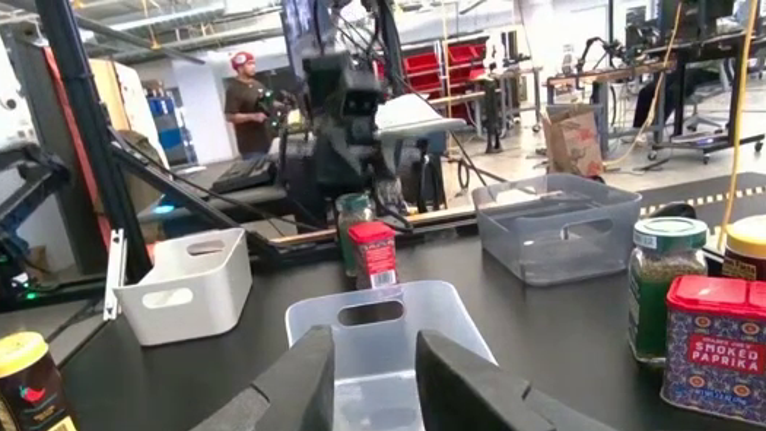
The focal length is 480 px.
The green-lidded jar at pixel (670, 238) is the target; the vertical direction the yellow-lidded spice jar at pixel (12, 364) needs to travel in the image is up.
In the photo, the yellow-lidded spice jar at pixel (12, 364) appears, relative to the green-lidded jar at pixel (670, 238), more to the left.
